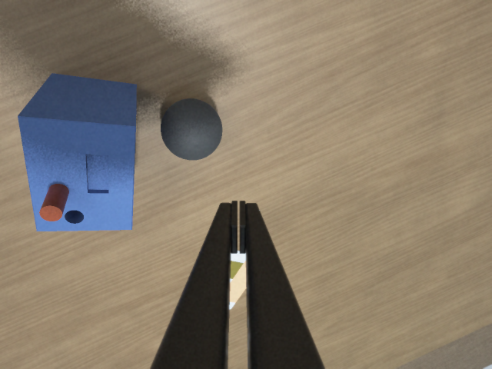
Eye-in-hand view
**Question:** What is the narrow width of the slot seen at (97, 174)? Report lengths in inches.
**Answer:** 0.4in

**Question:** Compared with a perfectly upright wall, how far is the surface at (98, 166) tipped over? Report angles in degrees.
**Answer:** 90 deg

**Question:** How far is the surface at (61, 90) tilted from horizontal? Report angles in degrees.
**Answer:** 90 deg

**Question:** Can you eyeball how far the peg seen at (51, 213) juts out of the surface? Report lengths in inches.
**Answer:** 0.7in

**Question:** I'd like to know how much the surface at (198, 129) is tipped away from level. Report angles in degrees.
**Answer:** 25 deg

